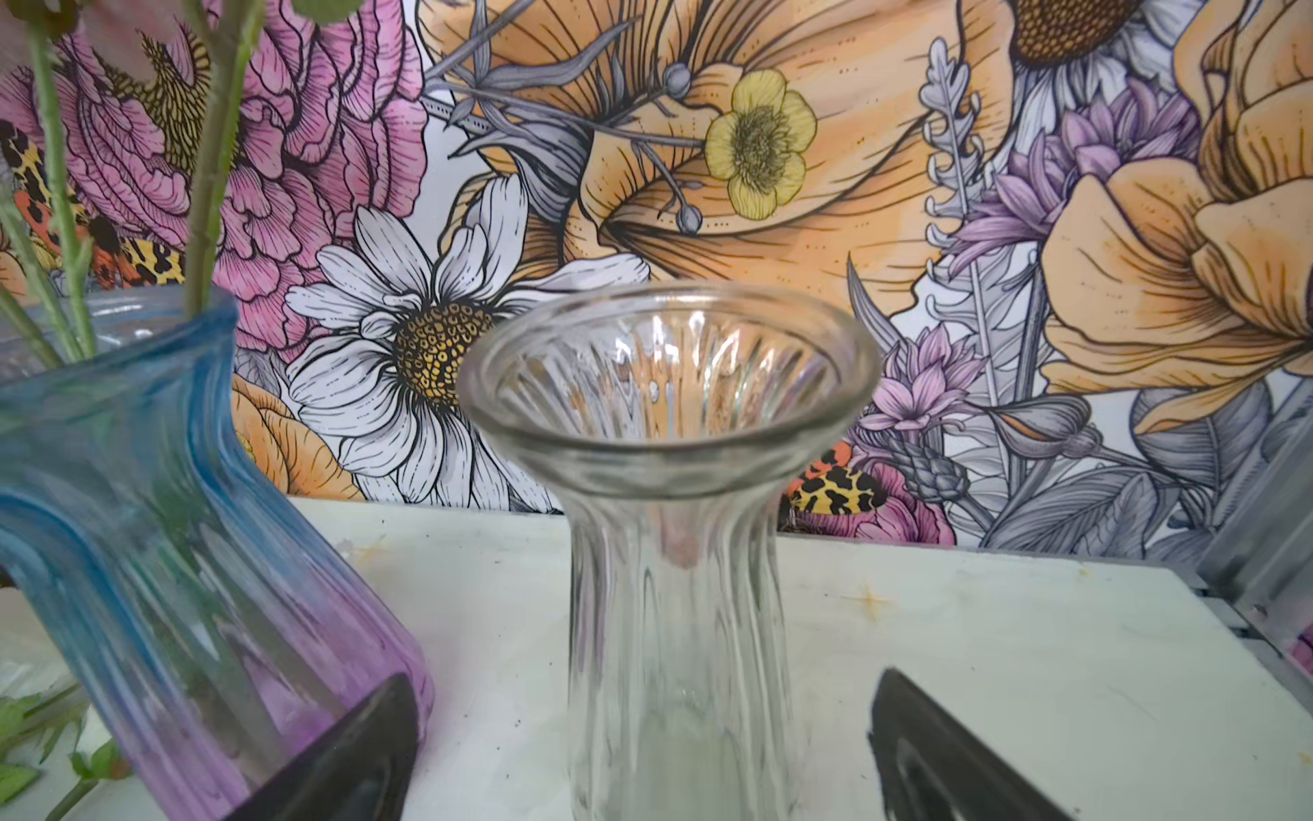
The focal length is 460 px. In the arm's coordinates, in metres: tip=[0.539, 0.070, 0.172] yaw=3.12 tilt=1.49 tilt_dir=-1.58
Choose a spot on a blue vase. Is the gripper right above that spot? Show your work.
Blue vase: pixel (221, 631)
Going straight down, the gripper lands: below the picture
Gap right in the picture ≈ -0.148 m
Gap up in the picture ≈ 0.050 m
Picture right, in the arm's axes = (cos(yaw), sin(yaw)) = (cos(3.12), sin(3.12)) = (-1.000, 0.022)
Picture up, in the arm's axes = (-sin(yaw), cos(yaw)) = (-0.022, -1.000)
Move = gap right × picture right + gap up × picture up = -0.148 × (-1.000, 0.022) + 0.050 × (-0.022, -1.000) = (0.147, -0.053) m
Goal = tip + move = (0.539, 0.070) + (0.147, -0.053) = (0.686, 0.017) m
Distance to move = √(0.147² + (-0.053)²) = 0.156 m
Lined up (within 0.02 m)? 0.156 ≥ 0.02, so no
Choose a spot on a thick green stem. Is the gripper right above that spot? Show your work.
Thick green stem: pixel (234, 35)
Going straight down, the gripper lands: below the picture
Gap right in the picture ≈ -0.114 m
Gap up in the picture ≈ 0.123 m
Picture right, in the arm's axes = (cos(yaw), sin(yaw)) = (cos(3.12), sin(3.12)) = (-1.000, 0.022)
Picture up, in the arm's axes = (-sin(yaw), cos(yaw)) = (-0.022, -1.000)
Move = gap right × picture right + gap up × picture up = -0.114 × (-1.000, 0.022) + 0.123 × (-0.022, -1.000) = (0.111, -0.126) m
Goal = tip + move = (0.539, 0.070) + (0.111, -0.126) = (0.650, -0.056) m
Distance to move = √(0.111² + (-0.126)²) = 0.168 m
Lined up (within 0.02 m)? 0.168 ≥ 0.02, so no
